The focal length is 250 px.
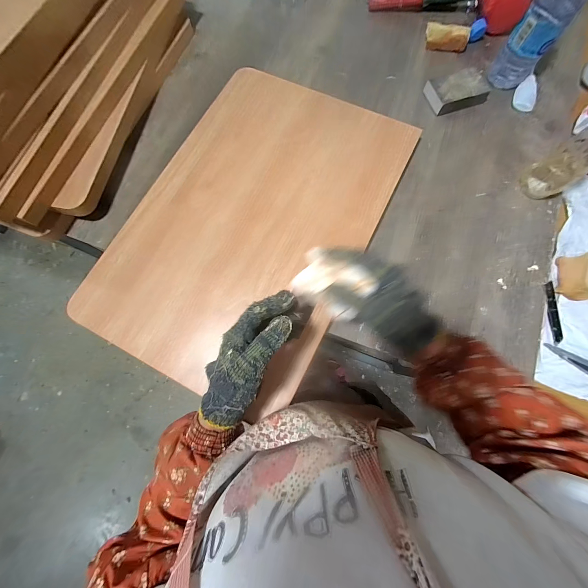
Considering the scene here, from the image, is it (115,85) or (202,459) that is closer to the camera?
(202,459)

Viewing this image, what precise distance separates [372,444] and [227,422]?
14.4 centimetres

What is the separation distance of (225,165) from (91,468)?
4.719ft

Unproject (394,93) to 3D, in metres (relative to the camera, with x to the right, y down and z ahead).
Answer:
(0.203, -0.405, 0.504)

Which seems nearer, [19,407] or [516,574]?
[516,574]

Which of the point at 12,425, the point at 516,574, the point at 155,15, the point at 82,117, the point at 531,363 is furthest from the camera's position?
the point at 12,425

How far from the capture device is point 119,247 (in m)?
0.42

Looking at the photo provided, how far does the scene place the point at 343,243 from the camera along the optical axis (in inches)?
16.18

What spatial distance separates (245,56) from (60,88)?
0.36 m

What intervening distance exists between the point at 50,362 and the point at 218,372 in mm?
1472

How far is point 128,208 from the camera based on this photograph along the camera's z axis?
1.562ft

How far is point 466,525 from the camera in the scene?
160 millimetres

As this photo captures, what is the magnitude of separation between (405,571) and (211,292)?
14.13 inches

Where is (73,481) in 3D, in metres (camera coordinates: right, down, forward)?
(-0.967, 0.821, 1.095)

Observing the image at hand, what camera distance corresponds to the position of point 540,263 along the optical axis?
0.41 m

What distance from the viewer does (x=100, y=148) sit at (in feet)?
1.44

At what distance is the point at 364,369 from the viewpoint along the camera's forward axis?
1.19 metres

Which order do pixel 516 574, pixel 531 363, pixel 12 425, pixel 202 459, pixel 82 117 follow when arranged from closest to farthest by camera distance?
pixel 516 574, pixel 202 459, pixel 531 363, pixel 82 117, pixel 12 425

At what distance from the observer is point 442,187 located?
45.2cm

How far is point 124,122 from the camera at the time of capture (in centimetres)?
46.6

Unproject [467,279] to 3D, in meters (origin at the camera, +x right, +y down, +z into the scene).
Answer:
(0.290, -0.024, 0.417)

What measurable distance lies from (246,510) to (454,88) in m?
0.70

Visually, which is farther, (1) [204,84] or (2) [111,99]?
(1) [204,84]
